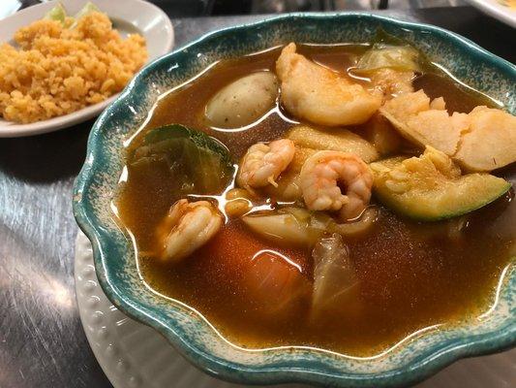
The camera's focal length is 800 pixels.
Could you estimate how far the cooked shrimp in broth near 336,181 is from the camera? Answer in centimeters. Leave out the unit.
36

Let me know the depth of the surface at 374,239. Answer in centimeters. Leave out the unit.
37

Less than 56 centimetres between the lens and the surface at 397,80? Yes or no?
yes

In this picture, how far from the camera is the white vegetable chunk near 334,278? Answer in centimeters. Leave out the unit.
35

